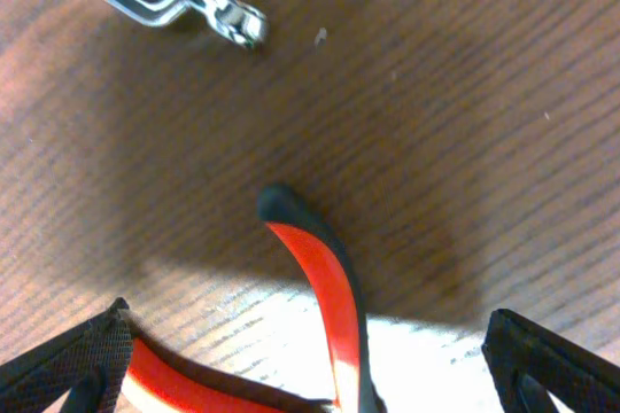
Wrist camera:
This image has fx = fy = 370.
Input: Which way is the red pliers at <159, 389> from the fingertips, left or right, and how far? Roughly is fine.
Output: From here, 46 millimetres to the left.
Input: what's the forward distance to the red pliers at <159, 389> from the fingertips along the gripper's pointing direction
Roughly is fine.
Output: Approx. 10 millimetres.
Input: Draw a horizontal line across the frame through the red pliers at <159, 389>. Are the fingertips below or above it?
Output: In the frame, the fingertips are above the red pliers at <159, 389>.
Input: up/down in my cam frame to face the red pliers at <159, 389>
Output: In the picture, down.
